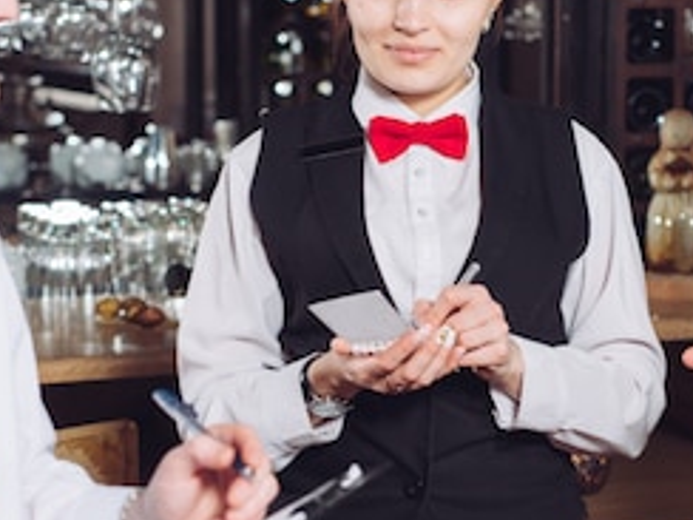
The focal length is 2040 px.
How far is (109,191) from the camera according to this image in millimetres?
4635

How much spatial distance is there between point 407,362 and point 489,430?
264mm

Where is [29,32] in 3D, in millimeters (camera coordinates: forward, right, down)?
(4420, -685, -492)

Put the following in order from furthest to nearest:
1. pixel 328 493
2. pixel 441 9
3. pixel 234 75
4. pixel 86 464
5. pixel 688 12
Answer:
pixel 234 75
pixel 688 12
pixel 86 464
pixel 441 9
pixel 328 493

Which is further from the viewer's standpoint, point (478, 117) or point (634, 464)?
point (634, 464)

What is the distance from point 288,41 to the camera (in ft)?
17.6

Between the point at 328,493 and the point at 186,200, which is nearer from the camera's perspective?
the point at 328,493

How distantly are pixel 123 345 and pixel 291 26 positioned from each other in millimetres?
2223

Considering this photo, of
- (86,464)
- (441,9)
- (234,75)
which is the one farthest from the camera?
(234,75)

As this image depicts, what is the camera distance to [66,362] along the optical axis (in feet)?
10.4

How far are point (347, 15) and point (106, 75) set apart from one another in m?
2.20

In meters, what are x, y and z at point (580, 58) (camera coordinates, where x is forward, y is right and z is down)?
(4.05, 0.47, -0.40)

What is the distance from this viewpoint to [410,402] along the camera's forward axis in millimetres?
2376

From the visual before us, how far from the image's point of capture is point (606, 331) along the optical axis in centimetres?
241

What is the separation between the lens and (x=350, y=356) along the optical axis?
219cm

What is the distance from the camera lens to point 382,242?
2.42 m

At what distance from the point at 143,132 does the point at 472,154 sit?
7.66 feet

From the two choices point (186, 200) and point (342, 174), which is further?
point (186, 200)

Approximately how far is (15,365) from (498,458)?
76 centimetres

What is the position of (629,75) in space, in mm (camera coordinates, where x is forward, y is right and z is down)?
(4011, 559, -365)

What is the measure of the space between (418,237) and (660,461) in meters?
1.26

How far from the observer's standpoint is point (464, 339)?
7.10 feet

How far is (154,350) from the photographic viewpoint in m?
3.22
